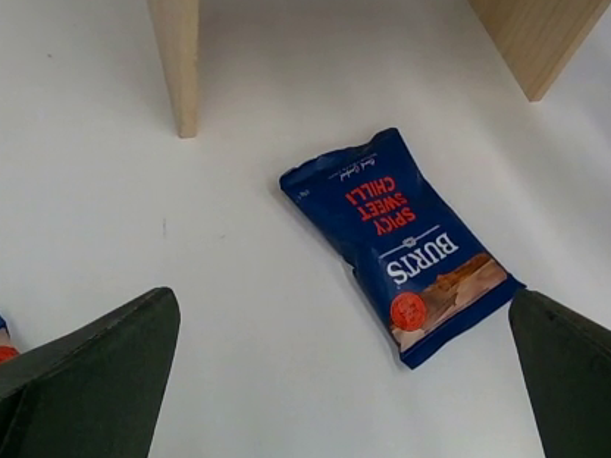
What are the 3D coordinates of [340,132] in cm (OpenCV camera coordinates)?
(3.4, -9.3, 55.3)

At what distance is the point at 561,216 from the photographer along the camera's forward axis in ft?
1.791

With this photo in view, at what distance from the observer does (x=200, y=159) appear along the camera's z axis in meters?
0.511

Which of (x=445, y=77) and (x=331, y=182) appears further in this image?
(x=445, y=77)

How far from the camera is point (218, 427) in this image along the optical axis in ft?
1.306

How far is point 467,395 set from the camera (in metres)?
0.437

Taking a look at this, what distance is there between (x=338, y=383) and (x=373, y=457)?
2.26 inches

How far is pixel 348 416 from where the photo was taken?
16.35 inches

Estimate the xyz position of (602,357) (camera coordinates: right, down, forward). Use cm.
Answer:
(5.1, 2.2, 9.4)

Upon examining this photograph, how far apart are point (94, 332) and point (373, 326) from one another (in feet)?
1.182

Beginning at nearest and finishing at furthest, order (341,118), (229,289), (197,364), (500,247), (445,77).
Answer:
(197,364), (229,289), (500,247), (341,118), (445,77)

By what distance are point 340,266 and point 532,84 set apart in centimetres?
32.9

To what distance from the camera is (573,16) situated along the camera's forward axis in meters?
0.547

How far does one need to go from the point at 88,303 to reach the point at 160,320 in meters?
0.318

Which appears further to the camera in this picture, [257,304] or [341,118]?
[341,118]

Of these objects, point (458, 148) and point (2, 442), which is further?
point (458, 148)

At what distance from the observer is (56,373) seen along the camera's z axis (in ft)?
0.301

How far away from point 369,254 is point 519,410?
17.1cm

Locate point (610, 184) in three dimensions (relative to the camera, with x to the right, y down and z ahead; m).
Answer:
(0.324, -0.048, 0.580)

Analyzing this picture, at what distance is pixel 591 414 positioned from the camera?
9.9 cm

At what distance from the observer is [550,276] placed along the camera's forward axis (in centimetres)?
50.7

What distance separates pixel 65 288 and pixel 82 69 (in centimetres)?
21.9

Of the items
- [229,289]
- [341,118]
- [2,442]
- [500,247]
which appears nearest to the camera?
[2,442]
